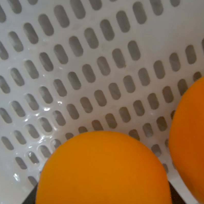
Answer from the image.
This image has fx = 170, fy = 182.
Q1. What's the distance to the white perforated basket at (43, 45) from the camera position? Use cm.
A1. It's 9 cm away.

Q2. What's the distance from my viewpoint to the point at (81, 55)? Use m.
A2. The depth is 0.09 m.

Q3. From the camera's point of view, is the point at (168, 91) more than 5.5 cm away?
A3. Yes

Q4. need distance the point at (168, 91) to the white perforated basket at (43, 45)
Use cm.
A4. Looks like 7 cm.

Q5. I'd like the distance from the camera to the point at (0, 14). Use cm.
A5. About 9 cm.

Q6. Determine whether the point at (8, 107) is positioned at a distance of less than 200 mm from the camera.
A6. Yes

